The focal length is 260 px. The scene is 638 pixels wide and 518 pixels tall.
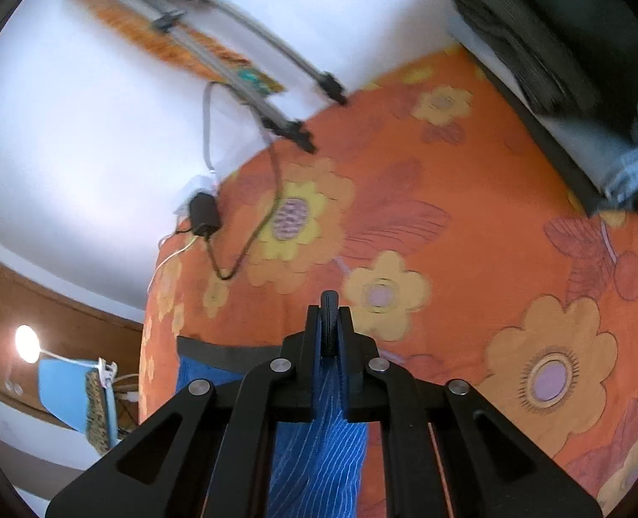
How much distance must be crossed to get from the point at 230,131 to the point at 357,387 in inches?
16.30

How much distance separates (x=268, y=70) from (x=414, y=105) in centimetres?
19.4

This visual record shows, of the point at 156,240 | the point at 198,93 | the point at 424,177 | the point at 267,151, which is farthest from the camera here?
the point at 156,240

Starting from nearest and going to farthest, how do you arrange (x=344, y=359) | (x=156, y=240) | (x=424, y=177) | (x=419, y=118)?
(x=344, y=359) → (x=424, y=177) → (x=419, y=118) → (x=156, y=240)

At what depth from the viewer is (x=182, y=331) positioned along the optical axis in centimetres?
38.6

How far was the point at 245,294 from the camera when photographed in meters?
0.297

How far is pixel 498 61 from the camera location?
0.440 feet

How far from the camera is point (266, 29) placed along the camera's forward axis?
8.07 inches

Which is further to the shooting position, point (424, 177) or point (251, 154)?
point (251, 154)

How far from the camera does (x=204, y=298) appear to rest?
36.4cm

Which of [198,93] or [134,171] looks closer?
[198,93]

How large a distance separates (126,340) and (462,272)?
1.904m

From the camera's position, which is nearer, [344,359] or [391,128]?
[344,359]

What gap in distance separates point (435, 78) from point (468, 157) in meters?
0.133

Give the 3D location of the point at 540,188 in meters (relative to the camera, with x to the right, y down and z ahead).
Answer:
(0.158, -0.049, 0.130)

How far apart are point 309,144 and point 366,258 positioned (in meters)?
0.170

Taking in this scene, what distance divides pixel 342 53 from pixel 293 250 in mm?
259

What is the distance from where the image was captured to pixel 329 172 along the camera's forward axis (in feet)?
0.906

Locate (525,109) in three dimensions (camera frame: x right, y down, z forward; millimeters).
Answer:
(169, -120, 135)

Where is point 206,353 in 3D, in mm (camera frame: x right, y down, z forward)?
(-147, 125, 304)

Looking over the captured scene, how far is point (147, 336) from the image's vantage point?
541 mm

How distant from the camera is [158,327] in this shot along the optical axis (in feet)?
1.600

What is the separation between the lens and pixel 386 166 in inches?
8.94
